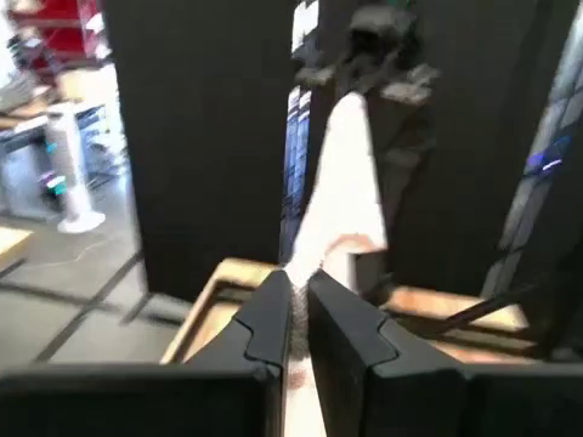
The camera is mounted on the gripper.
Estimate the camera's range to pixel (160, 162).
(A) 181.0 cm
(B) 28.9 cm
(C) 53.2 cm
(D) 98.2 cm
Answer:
(A)
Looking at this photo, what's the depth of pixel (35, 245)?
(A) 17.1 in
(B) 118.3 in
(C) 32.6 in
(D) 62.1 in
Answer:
(B)
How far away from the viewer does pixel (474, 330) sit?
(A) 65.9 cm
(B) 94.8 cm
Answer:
(B)
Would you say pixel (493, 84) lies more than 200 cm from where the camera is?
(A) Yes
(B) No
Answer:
(B)
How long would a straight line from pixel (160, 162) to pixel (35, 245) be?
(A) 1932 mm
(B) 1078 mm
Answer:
(A)
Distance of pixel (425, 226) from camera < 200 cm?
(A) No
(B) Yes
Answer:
(B)
